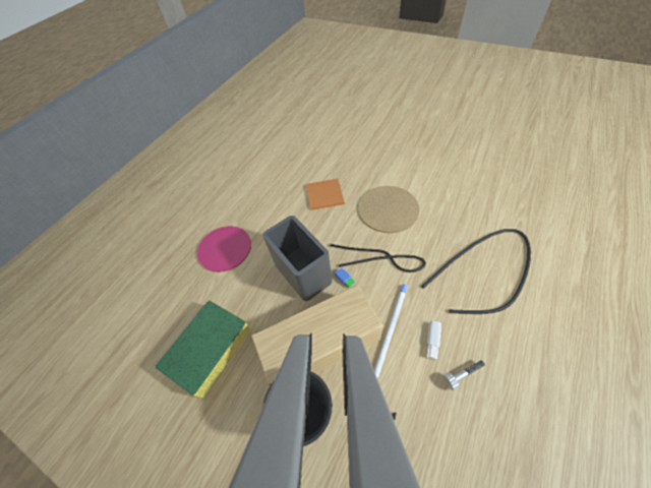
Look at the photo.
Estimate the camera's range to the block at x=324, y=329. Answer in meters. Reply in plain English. Roughly 0.373 m.
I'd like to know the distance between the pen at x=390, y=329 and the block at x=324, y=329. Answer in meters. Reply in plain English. It comes to 0.098 m.
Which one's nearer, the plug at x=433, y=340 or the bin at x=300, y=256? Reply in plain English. The plug.
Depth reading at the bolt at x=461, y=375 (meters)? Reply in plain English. It's roughly 0.374 m from the lens.
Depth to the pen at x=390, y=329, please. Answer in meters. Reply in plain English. Somewhere near 0.417 m.
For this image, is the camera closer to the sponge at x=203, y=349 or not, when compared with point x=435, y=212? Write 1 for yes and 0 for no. 1
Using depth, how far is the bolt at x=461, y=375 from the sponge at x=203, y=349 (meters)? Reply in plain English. Approximately 0.320 m.
